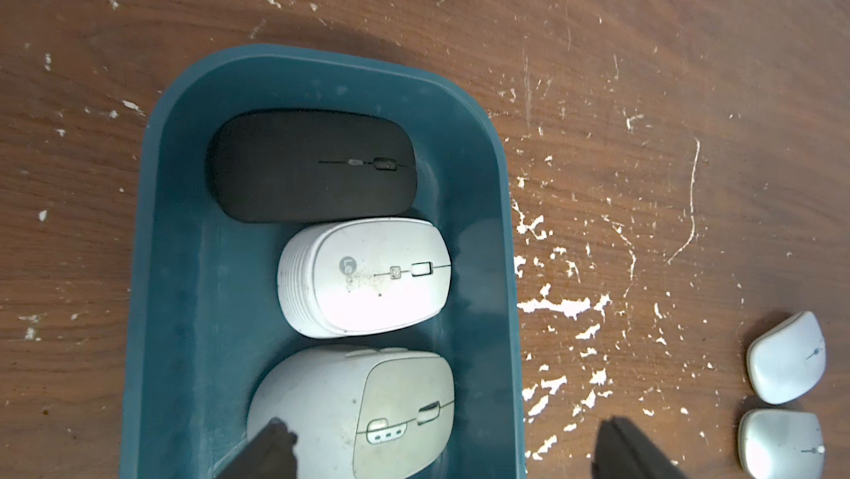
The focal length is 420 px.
(1) If you stood behind the camera looking the way it points, which hand would be on the side of the white mouse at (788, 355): left or right?
Solution: Right
(2) If a spotlight crossed the photo starting at the left edge, would it light the white mouse before or after lighting the centre?
Solution: After
